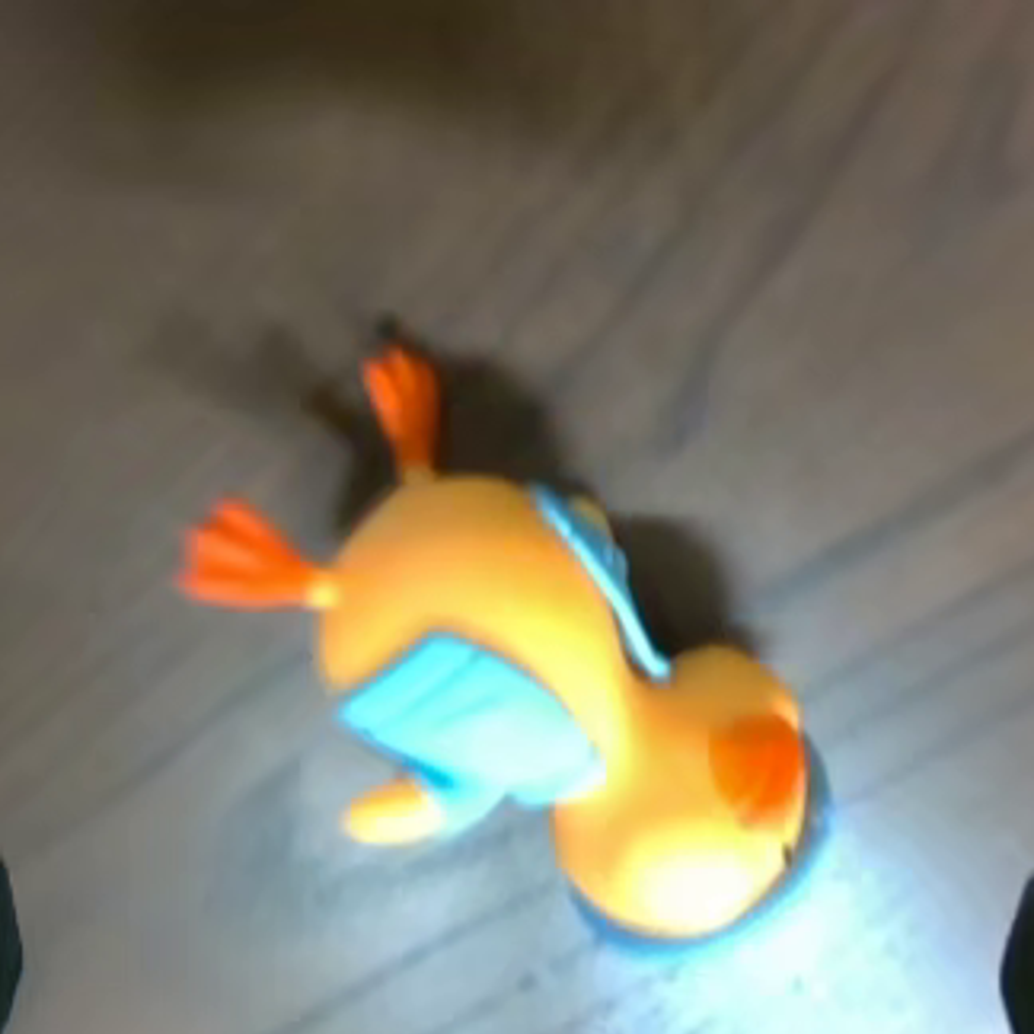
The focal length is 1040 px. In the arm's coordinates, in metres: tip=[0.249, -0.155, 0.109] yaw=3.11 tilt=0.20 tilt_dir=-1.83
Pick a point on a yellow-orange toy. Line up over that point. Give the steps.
Yellow-orange toy: pixel (499, 674)
Going straight down, the gripper lands at: (476, 691)
Offset right in the image ≈ 0.004 m
Offset up in the image ≈ 0.002 m
Image right, in the arm's axes = (cos(yaw), sin(yaw)) = (cos(3.11), sin(3.11)) = (-1.000, 0.032)
Image up, in the arm's axes = (-sin(yaw), cos(yaw)) = (-0.032, -1.000)
Move = offset right × image right + offset up × image up = 0.004 × (-1.000, 0.032) + 0.002 × (-0.032, -1.000) = (-0.004, -0.002) m
New position = tip + move = (0.249, -0.155) + (-0.004, -0.002) = (0.245, -0.157) m
Length of the move = √((-0.004)² + (-0.002)²) = 0.004 m
Already lined up (within 0.02 m)? 0.004 < 0.02, so yes
